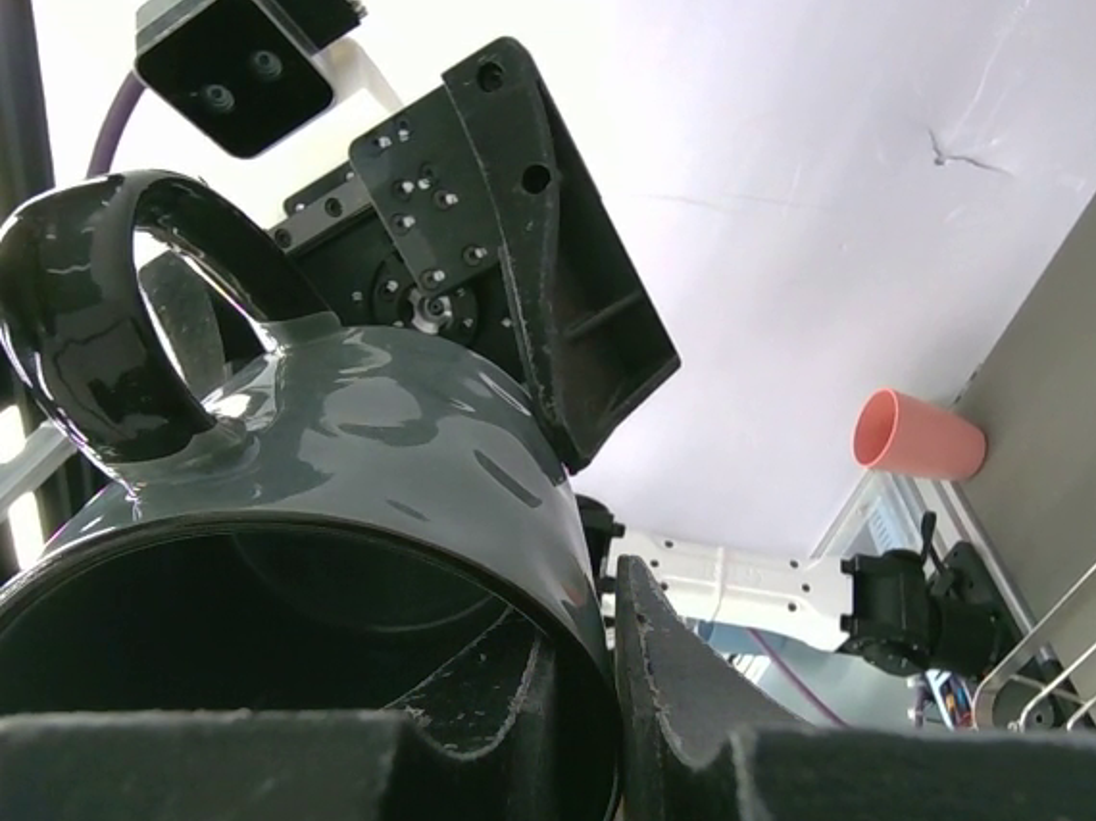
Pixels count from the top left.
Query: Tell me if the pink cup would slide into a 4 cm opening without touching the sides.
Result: no
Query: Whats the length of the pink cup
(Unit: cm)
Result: 11.8 cm
